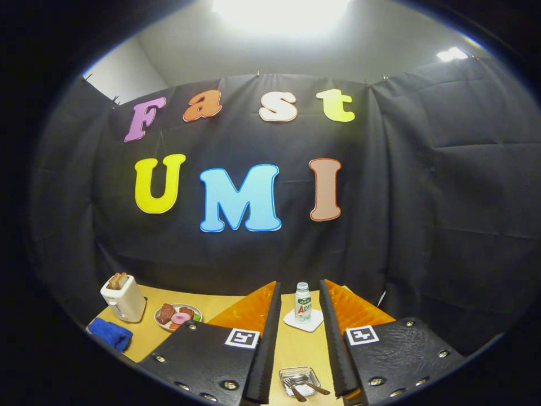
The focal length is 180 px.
**Not the pixel distance, the real one: how far is the white coaster @ 303,321 from the wooden table @ 295,347?**
around 13.3 centimetres

**Which one is less deep in the scene, the white coaster @ 303,321 or the wooden table @ 295,347?**
the wooden table

**Which object lies further away from the lens, point 448,173 or point 357,228?**
point 357,228

**Find out if point 354,108 is farther than 170 centimetres from the camera
Return a boolean.**
false

**How much distance separates the camera from point 307,303?**
around 51.7 centimetres

**What's the depth to point 323,190?**
around 82.0 centimetres

**Can you tell how far point 150,211 is from the camera?**
around 76.5 centimetres

**Check: point 270,108 nearer than 100 centimetres to camera? Return a boolean.**
true

